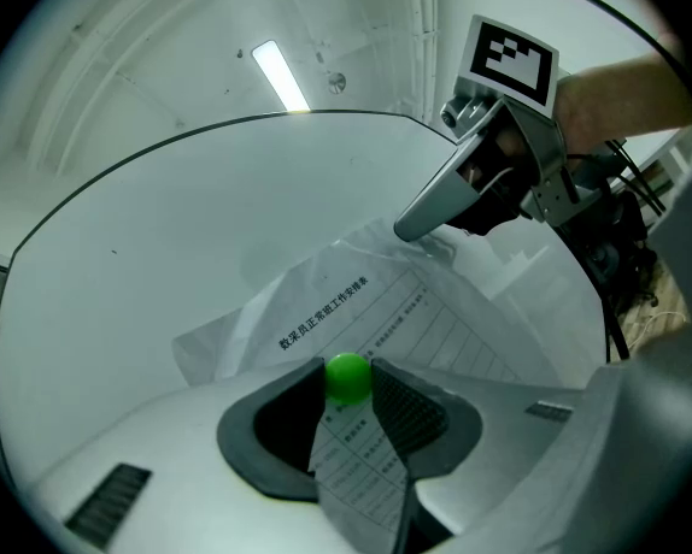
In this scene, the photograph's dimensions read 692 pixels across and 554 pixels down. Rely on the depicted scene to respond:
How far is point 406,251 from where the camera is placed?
16.0 centimetres

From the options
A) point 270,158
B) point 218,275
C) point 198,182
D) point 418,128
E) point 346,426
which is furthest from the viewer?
point 418,128

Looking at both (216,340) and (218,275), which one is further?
(218,275)

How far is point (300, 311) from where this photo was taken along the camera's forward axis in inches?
4.66

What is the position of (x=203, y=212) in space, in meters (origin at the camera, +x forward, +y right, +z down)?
(0.144, -0.139, -0.061)

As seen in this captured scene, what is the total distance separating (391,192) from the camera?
0.21m

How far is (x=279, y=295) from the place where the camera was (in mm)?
121

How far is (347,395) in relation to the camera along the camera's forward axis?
101 mm

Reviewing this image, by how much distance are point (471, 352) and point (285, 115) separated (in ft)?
1.64

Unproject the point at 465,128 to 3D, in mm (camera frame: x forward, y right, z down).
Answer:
(105, 98, -121)

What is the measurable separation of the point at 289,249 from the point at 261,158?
0.16m

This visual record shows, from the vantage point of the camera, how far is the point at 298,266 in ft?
0.44

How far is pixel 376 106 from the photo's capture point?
1.97 metres

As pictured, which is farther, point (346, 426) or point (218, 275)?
point (218, 275)

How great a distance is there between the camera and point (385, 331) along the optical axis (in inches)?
4.81

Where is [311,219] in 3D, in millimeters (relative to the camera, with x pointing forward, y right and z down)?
(163, -32, -53)

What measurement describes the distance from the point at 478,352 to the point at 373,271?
11.0cm

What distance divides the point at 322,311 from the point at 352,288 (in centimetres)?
2.8

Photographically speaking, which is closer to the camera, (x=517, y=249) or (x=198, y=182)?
(x=198, y=182)

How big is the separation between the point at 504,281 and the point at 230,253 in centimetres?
28.2

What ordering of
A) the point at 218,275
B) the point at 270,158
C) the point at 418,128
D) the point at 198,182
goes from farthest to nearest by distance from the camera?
1. the point at 418,128
2. the point at 270,158
3. the point at 198,182
4. the point at 218,275

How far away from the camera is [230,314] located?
0.11m

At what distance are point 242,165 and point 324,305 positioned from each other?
20.6 cm
